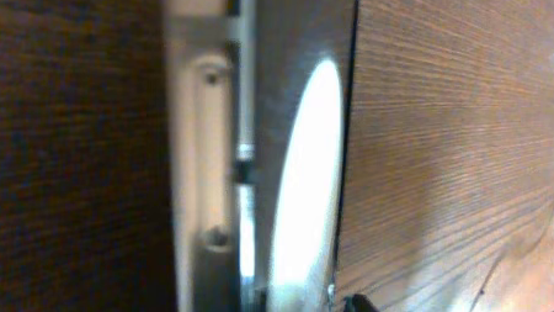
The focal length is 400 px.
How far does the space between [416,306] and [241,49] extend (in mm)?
150

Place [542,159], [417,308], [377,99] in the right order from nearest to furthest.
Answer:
1. [377,99]
2. [417,308]
3. [542,159]

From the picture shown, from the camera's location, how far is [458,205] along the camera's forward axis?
0.183m

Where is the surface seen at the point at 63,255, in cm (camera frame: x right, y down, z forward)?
(-3.5, 1.6, 6.7)

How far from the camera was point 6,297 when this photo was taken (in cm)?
6.3

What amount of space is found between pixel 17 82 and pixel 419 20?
111 mm

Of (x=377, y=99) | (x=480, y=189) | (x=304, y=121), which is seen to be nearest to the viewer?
(x=304, y=121)

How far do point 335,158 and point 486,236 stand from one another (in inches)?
6.71

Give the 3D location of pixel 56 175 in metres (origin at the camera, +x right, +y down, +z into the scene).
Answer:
(-0.034, 0.003, 0.064)

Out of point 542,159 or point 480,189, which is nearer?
point 480,189

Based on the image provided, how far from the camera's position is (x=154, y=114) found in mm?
73

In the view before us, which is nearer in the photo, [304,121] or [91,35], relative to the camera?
[91,35]

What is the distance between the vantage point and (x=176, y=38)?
7.1 centimetres

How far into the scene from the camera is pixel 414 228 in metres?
0.156

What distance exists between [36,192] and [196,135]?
0.027m

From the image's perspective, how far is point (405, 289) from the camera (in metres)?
0.162

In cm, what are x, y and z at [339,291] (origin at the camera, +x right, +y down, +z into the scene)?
(2.0, 4.4, 12.7)

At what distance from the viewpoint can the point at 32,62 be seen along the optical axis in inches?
2.33

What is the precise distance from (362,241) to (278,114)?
0.065 meters

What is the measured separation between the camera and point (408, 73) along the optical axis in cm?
12.8

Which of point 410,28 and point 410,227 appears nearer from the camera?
point 410,28

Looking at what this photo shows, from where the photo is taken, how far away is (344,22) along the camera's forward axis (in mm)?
100

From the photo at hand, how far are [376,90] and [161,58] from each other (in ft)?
0.220
